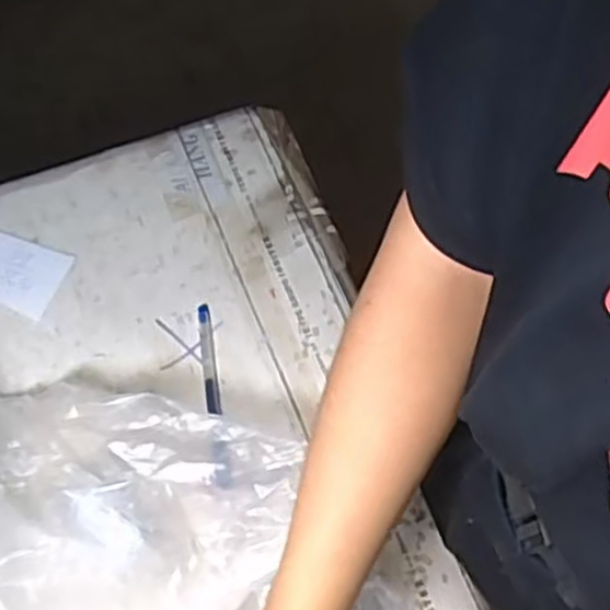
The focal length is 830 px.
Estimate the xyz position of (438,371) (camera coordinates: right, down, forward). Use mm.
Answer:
(64, 32, 395)

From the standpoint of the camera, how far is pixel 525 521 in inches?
16.09

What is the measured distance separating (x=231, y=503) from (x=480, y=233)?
0.937ft

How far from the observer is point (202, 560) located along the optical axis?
1.833 feet

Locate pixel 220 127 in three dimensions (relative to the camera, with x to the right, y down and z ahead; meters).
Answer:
(-0.072, -0.154, 0.724)

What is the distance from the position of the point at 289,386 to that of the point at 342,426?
210mm

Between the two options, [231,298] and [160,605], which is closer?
[160,605]

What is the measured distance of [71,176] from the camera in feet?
2.331

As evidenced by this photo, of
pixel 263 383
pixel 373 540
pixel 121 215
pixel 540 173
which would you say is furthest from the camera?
pixel 121 215

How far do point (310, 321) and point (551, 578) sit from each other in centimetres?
28.0

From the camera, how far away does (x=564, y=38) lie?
0.901 ft

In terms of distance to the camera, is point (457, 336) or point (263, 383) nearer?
point (457, 336)

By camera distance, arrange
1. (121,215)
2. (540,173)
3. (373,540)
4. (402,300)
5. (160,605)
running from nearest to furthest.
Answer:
(540,173) → (402,300) → (373,540) → (160,605) → (121,215)

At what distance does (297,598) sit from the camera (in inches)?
17.31

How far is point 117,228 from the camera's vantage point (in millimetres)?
693

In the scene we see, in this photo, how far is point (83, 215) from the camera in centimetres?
70.0

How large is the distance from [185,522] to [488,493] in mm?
214

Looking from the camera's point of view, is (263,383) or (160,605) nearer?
(160,605)

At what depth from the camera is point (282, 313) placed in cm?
64.4

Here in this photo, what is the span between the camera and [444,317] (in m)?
0.384

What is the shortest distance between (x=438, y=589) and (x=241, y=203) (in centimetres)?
33.6

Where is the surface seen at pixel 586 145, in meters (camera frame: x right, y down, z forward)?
(0.099, -0.056, 0.283)

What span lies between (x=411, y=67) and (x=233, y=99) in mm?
1689
